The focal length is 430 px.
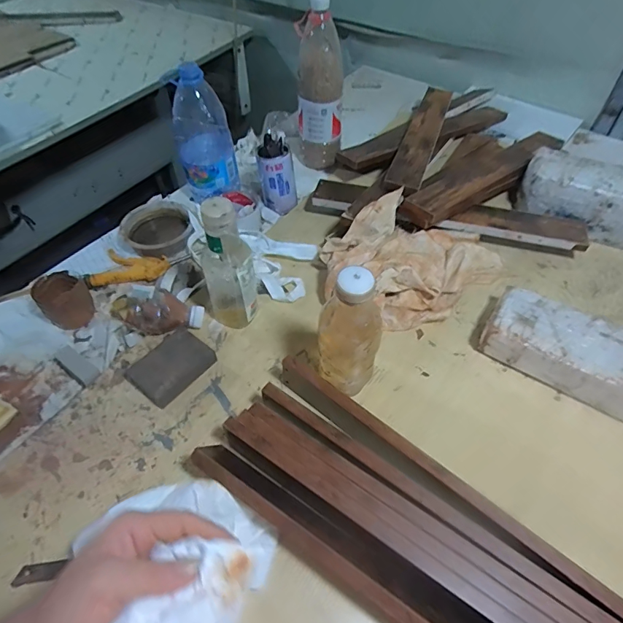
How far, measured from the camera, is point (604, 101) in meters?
0.979

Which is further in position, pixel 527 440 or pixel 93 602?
pixel 527 440

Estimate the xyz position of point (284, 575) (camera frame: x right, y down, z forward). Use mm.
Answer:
(-28, 277, 453)

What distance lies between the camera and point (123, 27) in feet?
4.768

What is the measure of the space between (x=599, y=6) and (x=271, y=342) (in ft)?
3.224

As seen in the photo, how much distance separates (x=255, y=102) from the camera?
62.64 inches

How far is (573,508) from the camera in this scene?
479mm

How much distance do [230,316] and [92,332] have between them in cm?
23.0

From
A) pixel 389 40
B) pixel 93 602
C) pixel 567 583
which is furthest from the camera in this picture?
pixel 389 40

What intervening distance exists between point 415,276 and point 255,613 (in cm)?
46.7

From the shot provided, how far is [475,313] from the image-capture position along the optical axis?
2.228 ft

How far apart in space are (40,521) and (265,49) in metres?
1.462

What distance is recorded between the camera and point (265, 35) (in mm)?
1383

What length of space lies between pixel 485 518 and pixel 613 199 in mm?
573

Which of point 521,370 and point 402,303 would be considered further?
point 402,303

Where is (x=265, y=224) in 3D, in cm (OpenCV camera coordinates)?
(-9.0, -17.1, 84.6)

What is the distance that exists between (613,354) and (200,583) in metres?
0.548

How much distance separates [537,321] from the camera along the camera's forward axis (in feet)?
1.940

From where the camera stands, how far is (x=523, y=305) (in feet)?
2.003

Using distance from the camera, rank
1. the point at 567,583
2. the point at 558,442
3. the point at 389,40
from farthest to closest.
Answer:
the point at 389,40
the point at 558,442
the point at 567,583

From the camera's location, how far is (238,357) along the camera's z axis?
64.0cm

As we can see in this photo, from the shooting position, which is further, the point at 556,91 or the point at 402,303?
the point at 556,91

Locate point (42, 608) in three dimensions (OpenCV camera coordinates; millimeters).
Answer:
(-168, 185, 269)
